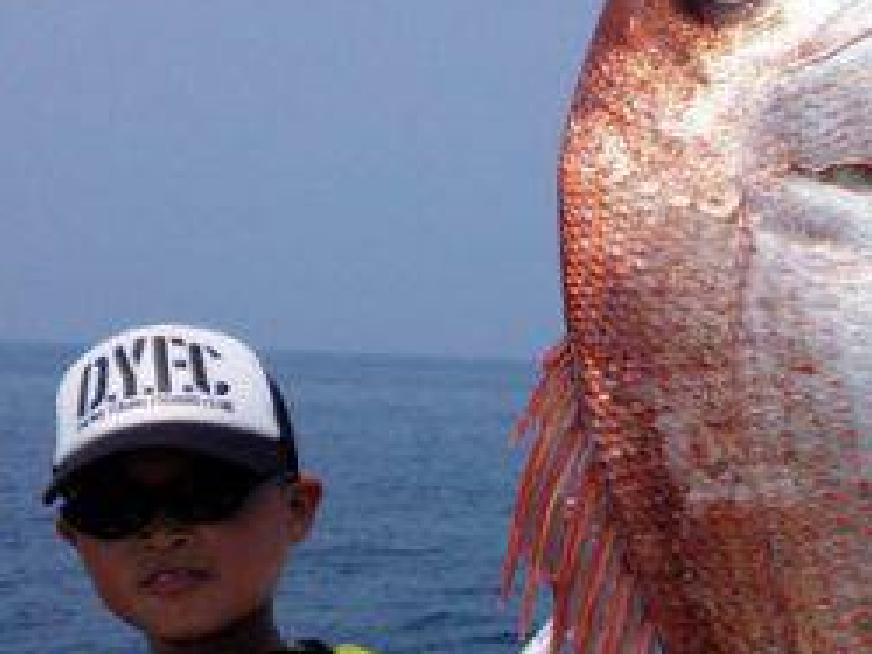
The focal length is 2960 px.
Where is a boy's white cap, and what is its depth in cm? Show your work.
Position in the image: (169, 400)
Edge pixels: (57, 400), (285, 403)
Size in pixels = √((285 - 57)² + (403 - 400)²) = 228 px
True size ≈ 14.5 cm
Depth = focal length · true size / size in pixels = 2960 · 14.5 / 228 = 188.2 cm
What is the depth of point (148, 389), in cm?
186.5
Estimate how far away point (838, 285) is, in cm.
120.6
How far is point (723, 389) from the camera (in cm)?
121.4
